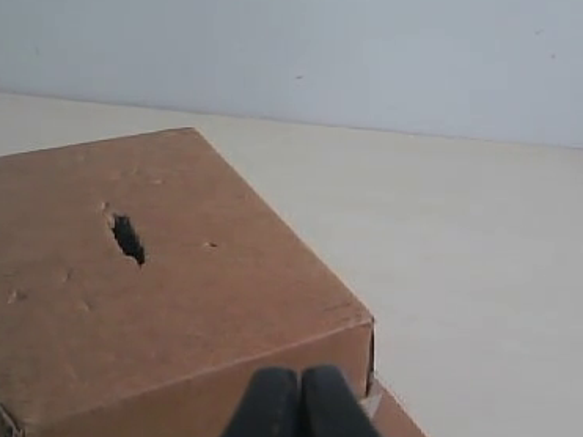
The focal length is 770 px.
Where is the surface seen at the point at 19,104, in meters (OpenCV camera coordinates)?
(-0.253, -0.106, 0.724)

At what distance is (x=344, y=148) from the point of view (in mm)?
670

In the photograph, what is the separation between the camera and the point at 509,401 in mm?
408

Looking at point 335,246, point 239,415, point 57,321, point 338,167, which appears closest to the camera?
point 239,415

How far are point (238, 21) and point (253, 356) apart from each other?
18.28 inches

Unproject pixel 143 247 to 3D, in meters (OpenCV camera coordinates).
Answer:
(-0.062, 0.012, 0.327)

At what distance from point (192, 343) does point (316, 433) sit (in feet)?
0.603

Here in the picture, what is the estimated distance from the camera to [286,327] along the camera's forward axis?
283 millimetres

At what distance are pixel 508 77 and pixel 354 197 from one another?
187 mm

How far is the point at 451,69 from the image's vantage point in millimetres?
671

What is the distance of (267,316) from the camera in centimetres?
28.8

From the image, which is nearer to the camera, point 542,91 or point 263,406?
point 263,406

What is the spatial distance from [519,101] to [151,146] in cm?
38.7

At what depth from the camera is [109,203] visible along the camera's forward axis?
357mm

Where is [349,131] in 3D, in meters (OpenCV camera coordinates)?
(0.053, -0.079, 0.703)

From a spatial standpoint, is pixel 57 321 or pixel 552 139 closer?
pixel 57 321

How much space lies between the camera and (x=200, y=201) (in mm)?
361

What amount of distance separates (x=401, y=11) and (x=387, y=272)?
0.836 feet

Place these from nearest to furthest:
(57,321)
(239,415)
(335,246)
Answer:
(239,415) → (57,321) → (335,246)

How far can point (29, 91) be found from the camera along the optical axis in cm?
74.8

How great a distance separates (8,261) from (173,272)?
6.7 centimetres

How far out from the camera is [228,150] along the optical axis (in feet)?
2.156

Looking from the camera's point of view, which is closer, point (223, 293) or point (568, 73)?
point (223, 293)
